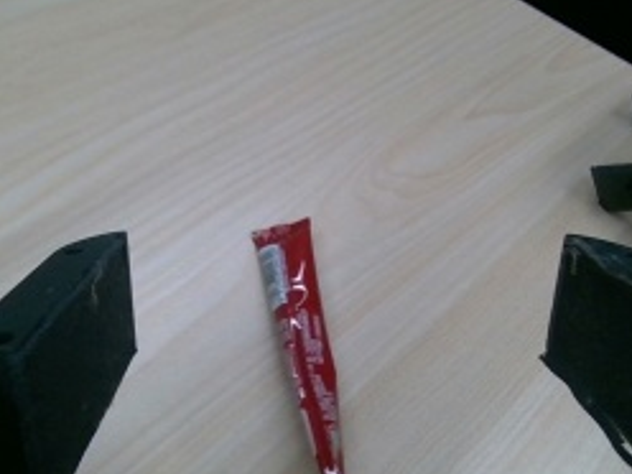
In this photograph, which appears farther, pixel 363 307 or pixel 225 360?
pixel 363 307

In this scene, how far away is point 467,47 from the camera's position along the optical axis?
14.72 inches

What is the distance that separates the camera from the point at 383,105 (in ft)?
1.06

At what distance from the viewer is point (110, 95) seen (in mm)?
296

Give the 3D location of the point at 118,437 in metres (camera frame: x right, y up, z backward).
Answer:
(-0.071, -0.072, -0.195)

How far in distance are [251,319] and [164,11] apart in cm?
22.5

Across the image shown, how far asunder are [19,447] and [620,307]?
85 mm

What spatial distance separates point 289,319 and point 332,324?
0.02 metres

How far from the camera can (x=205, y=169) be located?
0.904 feet

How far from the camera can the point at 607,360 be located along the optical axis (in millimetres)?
87

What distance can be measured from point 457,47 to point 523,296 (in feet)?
0.62

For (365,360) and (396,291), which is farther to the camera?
(396,291)

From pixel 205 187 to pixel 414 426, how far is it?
14.4 centimetres

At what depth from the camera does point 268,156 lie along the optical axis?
287 mm

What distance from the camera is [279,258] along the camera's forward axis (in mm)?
245

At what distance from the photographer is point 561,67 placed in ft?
1.24

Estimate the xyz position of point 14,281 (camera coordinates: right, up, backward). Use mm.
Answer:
(-126, -19, -224)

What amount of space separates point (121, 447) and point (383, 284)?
0.13m

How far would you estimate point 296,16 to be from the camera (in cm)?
36.5

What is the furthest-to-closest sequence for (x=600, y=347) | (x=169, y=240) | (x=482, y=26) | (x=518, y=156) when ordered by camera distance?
(x=482, y=26) → (x=518, y=156) → (x=169, y=240) → (x=600, y=347)

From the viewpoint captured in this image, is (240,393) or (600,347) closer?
(600,347)

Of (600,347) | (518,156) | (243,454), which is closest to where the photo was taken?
(600,347)

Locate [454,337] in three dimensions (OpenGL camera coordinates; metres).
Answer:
(0.060, -0.044, -0.241)
